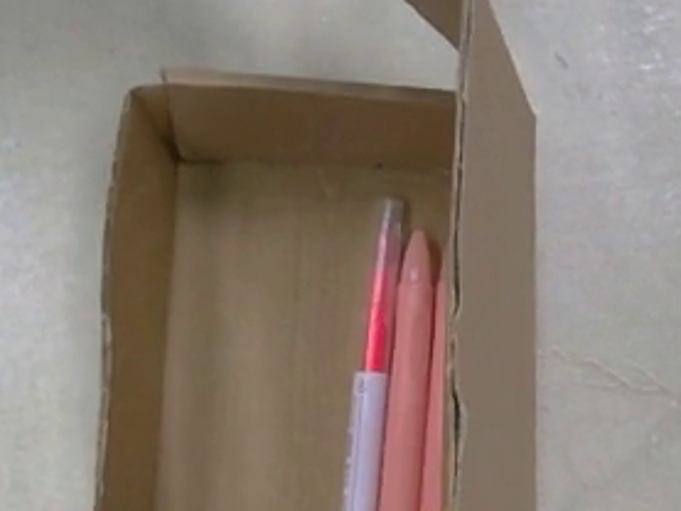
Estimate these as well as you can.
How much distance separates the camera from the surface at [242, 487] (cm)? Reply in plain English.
From the lens, the surface at [242, 487] is about 30.9 centimetres away.
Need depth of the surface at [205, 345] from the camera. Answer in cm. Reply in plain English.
The surface at [205, 345] lies at roughly 31.8 centimetres from the camera.
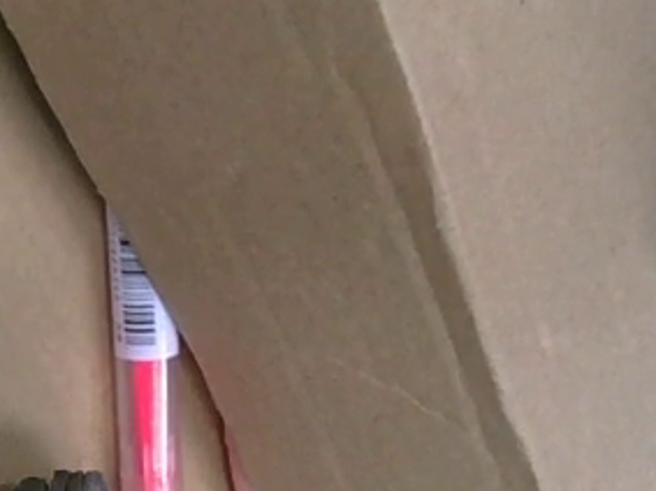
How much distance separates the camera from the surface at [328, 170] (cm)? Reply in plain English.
From the lens, the surface at [328, 170] is about 12.0 centimetres away.
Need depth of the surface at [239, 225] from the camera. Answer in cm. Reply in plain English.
The surface at [239, 225] lies at roughly 13.1 centimetres from the camera.
